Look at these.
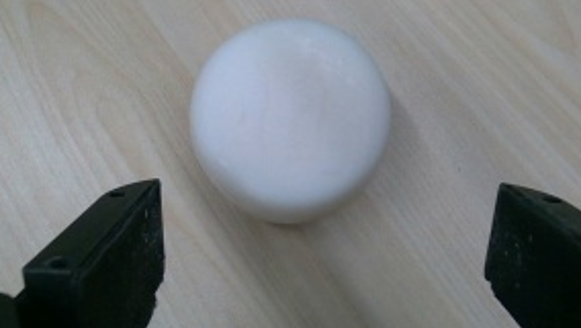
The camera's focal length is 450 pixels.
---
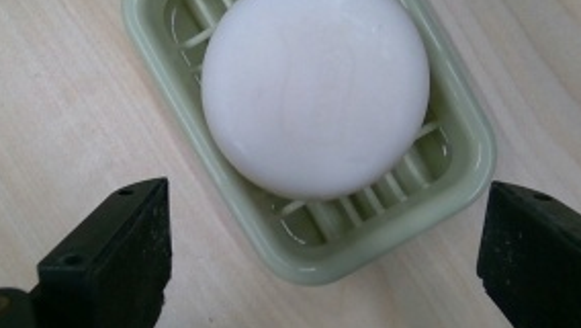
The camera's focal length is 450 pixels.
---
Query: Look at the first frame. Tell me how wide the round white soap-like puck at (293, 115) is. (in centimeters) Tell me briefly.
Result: Around 6.3cm, I'd say.
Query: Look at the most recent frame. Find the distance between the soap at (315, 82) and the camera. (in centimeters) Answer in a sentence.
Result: It's 12.1cm away.
